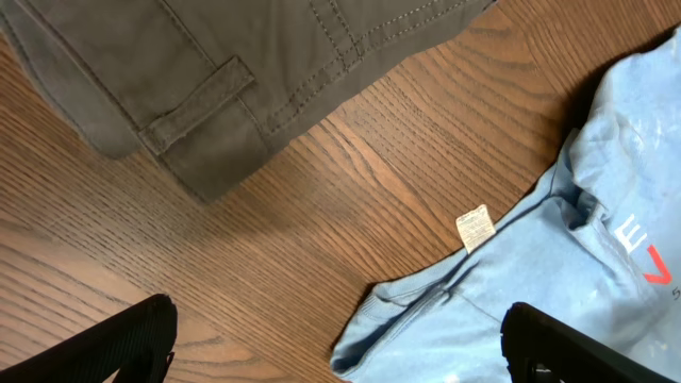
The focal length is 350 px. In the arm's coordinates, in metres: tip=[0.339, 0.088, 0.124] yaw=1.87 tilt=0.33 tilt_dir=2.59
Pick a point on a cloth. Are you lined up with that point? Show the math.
Cloth: at (580, 256)
Where the gripper would land: (288, 196)
Gap right in the picture ≈ 0.240 m
Gap up in the picture ≈ -0.064 m
Picture right, in the arm's axes = (cos(yaw), sin(yaw)) = (cos(1.87), sin(1.87)) = (-0.295, 0.956)
Picture up, in the arm's axes = (-sin(yaw), cos(yaw)) = (-0.956, -0.295)
Move = gap right · picture right + gap up · picture up = 0.240 · (-0.295, 0.956) + (-0.064) · (-0.956, -0.295) = (-0.010, 0.248) m
Goal = tip + move = (0.339, 0.088) + (-0.010, 0.248) = (0.329, 0.336) m
Length of the move = √((-0.010)² + 0.248²) = 0.248 m
Lined up (within 0.02 m)? 0.248 ≥ 0.02, so no
